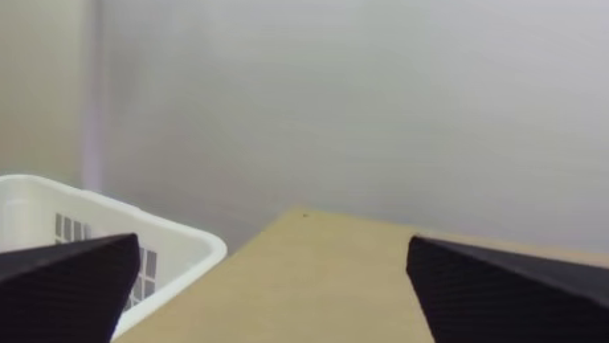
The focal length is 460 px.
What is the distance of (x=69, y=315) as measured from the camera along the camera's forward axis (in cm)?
7.2

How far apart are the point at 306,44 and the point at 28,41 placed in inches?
22.80

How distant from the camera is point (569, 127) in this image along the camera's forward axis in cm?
52.7

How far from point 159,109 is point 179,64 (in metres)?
0.09

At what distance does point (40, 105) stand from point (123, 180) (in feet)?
0.80

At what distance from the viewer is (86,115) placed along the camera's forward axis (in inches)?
29.88

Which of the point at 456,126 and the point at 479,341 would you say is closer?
the point at 479,341

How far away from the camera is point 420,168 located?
60.7 cm

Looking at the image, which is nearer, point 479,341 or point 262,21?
point 479,341

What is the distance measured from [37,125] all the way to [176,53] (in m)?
0.37

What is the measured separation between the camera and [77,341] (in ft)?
0.24

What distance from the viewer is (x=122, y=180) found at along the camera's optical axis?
0.78 metres

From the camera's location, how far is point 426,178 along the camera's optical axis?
1.989ft

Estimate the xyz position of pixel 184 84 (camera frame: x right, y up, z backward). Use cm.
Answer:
(-18.8, 13.6, -69.2)

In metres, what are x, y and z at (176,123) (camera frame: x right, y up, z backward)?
(-0.206, 0.076, -0.714)

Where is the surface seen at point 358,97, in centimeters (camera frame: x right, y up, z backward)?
(7.3, 10.0, -61.2)

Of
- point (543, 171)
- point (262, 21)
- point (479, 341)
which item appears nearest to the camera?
point (479, 341)

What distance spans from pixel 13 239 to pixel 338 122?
0.53 m

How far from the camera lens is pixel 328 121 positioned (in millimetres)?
634

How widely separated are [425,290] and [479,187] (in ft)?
1.73

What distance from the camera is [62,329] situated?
0.07m

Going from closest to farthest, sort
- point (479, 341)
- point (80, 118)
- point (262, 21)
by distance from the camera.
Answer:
point (479, 341) < point (262, 21) < point (80, 118)

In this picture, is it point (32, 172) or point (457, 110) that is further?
point (32, 172)
